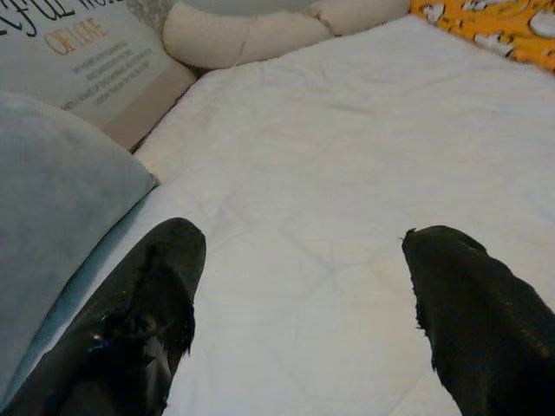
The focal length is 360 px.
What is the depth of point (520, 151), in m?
0.396
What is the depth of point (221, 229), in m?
0.425
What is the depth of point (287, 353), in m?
0.274
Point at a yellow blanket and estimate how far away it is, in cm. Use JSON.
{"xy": [515, 29], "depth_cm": 66.2}
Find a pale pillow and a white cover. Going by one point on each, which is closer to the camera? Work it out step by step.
Pale pillow: pixel (258, 38), depth ≈ 103.6 cm
White cover: pixel (307, 156), depth ≈ 51.8 cm
Depths: 51.8 < 103.6
Closer: white cover
